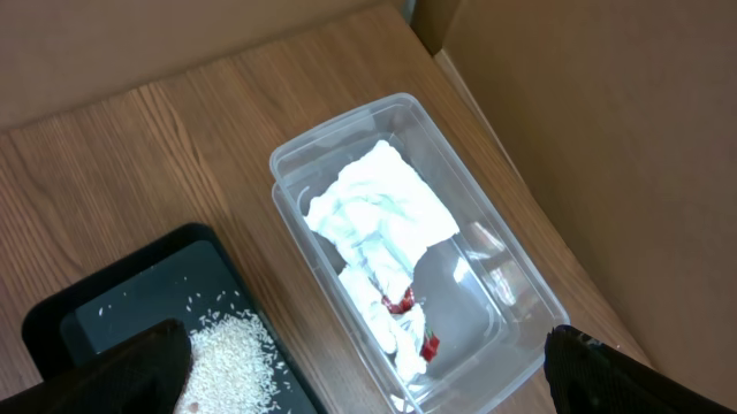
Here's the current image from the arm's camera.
closest to lens, the surface at (359, 129) or the surface at (161, 342):
surface at (161, 342)
estimated depth of the surface at (130, 273) (cm):
39.3
the tub @ (507, 270) distance from viewpoint (cm):
43.1
the surface at (10, 311) z distance from camera (cm):
37.1
the tub @ (507, 270) to the surface at (356, 258) straight line (cm):
17.5
camera depth of the surface at (601, 375) (cm):
7.4
